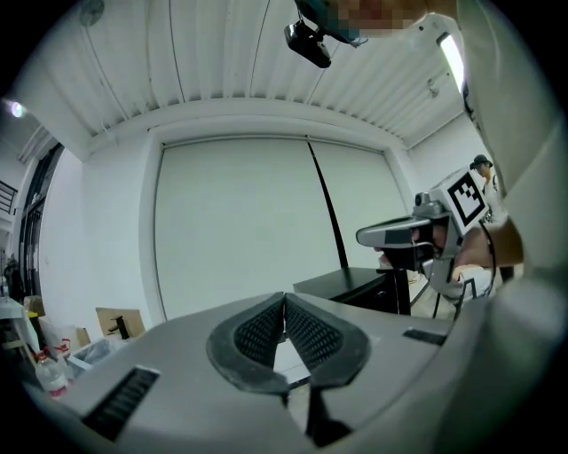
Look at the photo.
nearer the camera? the fridge near (347, 285) or point (334, 233) -> fridge near (347, 285)
Of point (232, 270) and point (261, 176), which lies nearer to the camera? -> point (232, 270)
Depth estimate for point (325, 191), please. Answer in m. -> 1.51
